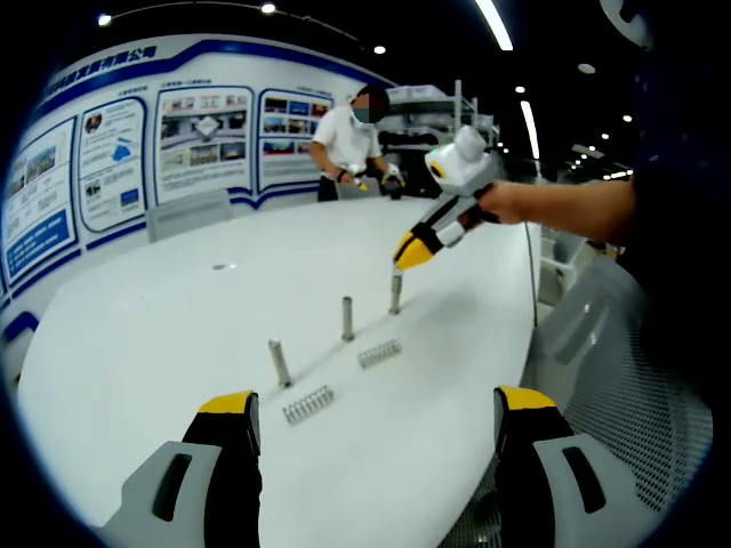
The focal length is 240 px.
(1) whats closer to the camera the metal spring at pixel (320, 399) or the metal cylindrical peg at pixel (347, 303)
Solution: The metal spring
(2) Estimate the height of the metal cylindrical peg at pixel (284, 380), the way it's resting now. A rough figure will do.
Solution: 6 cm
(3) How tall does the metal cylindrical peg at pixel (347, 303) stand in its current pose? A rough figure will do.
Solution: 6 cm
